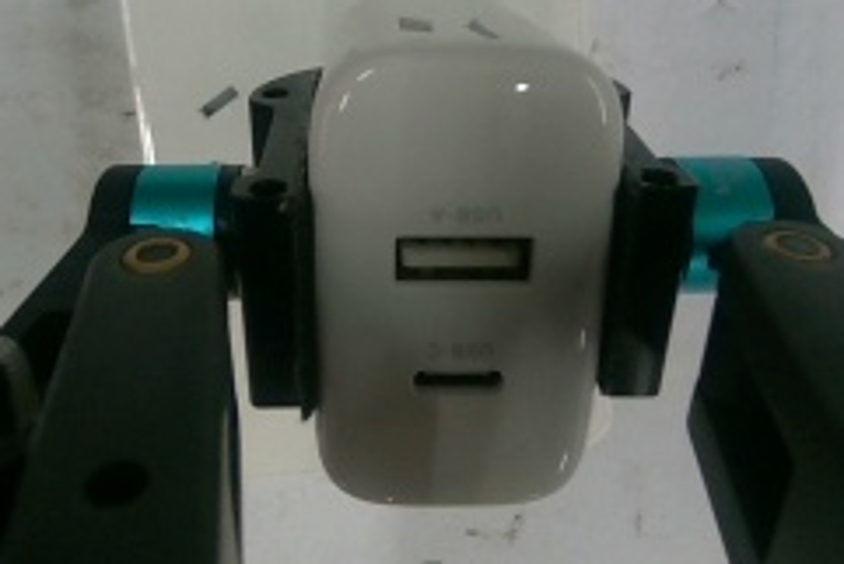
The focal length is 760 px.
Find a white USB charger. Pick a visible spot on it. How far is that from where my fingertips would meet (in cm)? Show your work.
Where the fingertips would meet: at (430, 218), depth ≈ 11.2 cm
White USB charger: at (457, 282), depth ≈ 8.9 cm
Ahead = object depth - fingertip depth = 8.9 - 11.2 = -2.3 cm
Right of the fingertips ≈ 0.1 cm
Down from the fingertips ≈ 0.6 cm
Straight-line distance = √(ahead² + right² + down²) = √((-2.3)² + 0.1² + 0.6²) = 2.4 cm
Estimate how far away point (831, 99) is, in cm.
17.2
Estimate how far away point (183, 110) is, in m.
0.143
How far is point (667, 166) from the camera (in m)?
0.091
